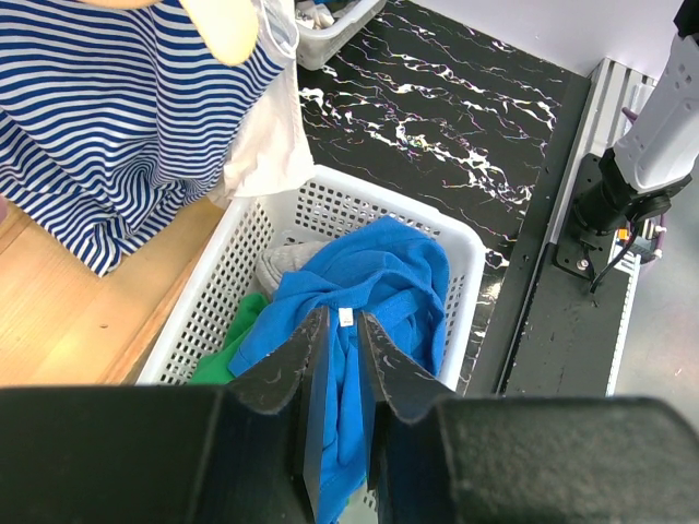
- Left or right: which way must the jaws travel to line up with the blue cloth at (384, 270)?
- Pretty sure it's right.
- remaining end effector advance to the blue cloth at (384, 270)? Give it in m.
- 0.159 metres in the pointing direction.
